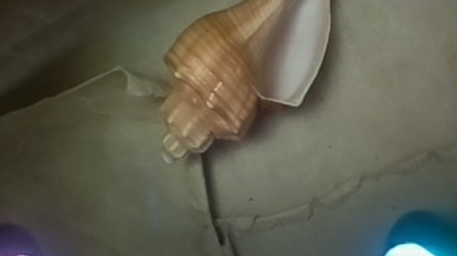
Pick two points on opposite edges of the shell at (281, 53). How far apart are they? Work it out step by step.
True span ≈ 2.7 cm
Endpoints: (241, 3), (309, 87)
Apparent span = √((309 − 241)² + (87 − 3)²) = 108 px
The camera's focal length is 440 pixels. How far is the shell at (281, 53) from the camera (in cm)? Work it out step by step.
Depth = focal length × true span ÷ apparent span = 440 × 2.7 ÷ 108 = 11.0 cm
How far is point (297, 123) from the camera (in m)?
0.124
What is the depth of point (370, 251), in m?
0.118
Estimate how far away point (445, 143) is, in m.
0.115
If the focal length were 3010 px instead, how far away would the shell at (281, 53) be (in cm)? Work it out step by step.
Depth = focal length × true span ÷ apparent span = 3010 × 2.7 ÷ 108 = 75.3 cm
